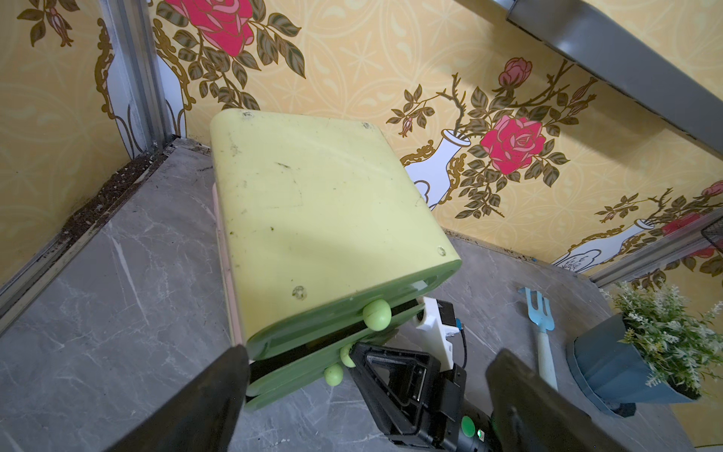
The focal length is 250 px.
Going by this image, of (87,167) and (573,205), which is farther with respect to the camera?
(573,205)

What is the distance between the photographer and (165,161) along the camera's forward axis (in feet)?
1.473

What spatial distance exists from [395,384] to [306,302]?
0.485 ft

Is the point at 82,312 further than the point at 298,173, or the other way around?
the point at 82,312

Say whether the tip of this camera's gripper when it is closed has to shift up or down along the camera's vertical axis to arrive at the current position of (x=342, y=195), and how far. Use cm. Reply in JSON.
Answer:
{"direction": "up", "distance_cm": 7.0}

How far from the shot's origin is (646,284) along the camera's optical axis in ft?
2.247

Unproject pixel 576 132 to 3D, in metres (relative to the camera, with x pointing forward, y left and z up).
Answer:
(0.469, -0.398, 0.151)

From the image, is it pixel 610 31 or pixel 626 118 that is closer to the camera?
pixel 610 31

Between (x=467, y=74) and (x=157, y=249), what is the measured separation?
53.3cm

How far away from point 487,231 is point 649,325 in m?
0.318

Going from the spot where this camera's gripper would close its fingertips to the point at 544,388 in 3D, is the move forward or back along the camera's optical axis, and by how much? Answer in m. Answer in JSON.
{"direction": "back", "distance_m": 0.023}

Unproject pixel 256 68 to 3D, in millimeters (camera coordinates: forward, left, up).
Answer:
(417, 176, 233)

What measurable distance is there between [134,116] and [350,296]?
52.2cm

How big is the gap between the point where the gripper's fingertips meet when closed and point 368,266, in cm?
9.6

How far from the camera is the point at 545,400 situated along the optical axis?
6.8 cm

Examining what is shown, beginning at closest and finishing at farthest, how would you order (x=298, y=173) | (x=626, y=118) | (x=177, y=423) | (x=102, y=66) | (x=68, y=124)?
1. (x=177, y=423)
2. (x=298, y=173)
3. (x=68, y=124)
4. (x=102, y=66)
5. (x=626, y=118)

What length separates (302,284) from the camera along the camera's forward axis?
6.35 inches

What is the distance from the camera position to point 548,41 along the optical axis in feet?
0.826

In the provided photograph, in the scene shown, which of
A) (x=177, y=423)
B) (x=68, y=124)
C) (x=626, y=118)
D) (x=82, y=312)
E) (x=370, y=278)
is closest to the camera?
(x=177, y=423)

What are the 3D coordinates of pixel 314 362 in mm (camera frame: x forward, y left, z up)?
(240, 46, -128)

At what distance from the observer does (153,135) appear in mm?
476

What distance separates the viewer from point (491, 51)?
1.273 feet

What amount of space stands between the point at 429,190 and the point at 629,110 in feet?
1.186

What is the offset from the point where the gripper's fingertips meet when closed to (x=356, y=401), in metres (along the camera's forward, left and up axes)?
(0.239, 0.009, -0.176)

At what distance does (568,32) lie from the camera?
23.8 centimetres

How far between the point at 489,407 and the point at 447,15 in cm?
55.8

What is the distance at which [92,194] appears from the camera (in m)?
0.399
